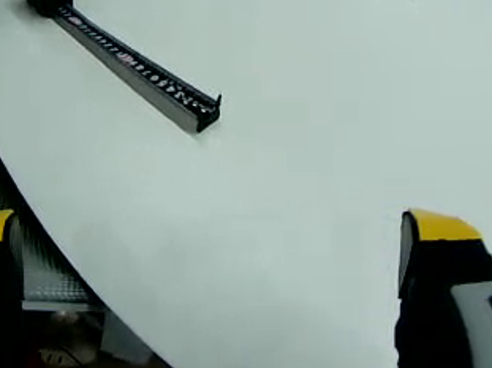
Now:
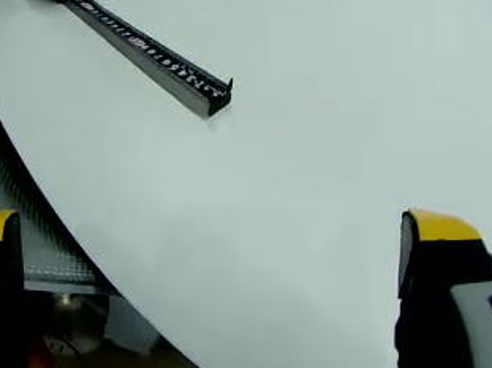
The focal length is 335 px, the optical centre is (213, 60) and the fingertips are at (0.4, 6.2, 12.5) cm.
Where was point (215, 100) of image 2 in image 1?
[204, 117]
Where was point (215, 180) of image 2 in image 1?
[205, 196]
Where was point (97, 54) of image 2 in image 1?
[85, 69]
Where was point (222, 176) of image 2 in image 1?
[211, 191]
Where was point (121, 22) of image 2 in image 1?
[108, 37]
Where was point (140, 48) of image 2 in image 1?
[128, 63]
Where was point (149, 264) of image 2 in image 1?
[141, 274]
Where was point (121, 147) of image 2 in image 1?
[109, 164]
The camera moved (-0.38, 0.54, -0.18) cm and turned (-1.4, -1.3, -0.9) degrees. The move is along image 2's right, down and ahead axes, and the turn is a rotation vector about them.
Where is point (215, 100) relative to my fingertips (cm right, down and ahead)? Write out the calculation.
Same point in image 1: (204, 117)
Lens distortion: small
Corrected for the turn = (204, 117) rotated by (1.4, 1.3, 0.9) degrees = (211, 109)
Parallax in y = 109 - 100 = 9 px, too small to triangulate
Estimated depth ≈ 24.8 cm
Right of the camera = (x - centre x) · depth / focal length = (215 - 213) · 24.8 / 335 = 0.1 cm
Down from the camera = (y - centre y) · depth / focal length = (100 - 60) · 24.8 / 335 = 3.0 cm
Offset = (right, down, depth) - fingertips = (0.1, 3.0, 24.8) - (0.4, 6.2, 12.5) = (-0.3, -3.2, 12.3) cm
Between the fingers? no
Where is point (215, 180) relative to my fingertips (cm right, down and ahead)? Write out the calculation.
Same point in image 1: (205, 196)
Lens distortion: small
Corrected for the turn = (205, 196) rotated by (1.4, 1.3, 0.9) degrees = (211, 186)
Parallax in y = 186 - 180 = 6 px, too small to triangulate
Estimated depth ≈ 20.8 cm
Right of the camera ≈ 0.2 cm
Down from the camera ≈ 7.8 cm
Offset = (right, down, depth) - fingertips = (0.2, 7.8, 20.8) - (0.4, 6.2, 12.5) = (-0.2, 1.6, 8.3) cm
Between the fingers? no
